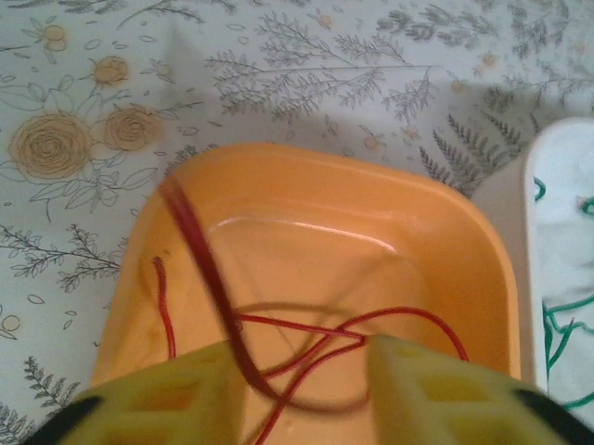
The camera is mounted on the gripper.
Sliding the camera sideways to get the white oblong plastic tray near [560, 150] out of the shot quickest, which way should it move, right or left? left
Suppose two copies of the floral table cloth near [121, 88] slid sideways at the same speed in opposite directions. Which way, left or right, is the one that exits the photo last going? right
Which way should the camera turn, left or right, for the floral table cloth near [121, 88] to still be visible after whatever is at the centre of the current view has left the frame? left
Of the two upright gridlines in a rule-of-thirds overlay, which one, right or left, is closer to the white oblong plastic tray near [560, 150]? right
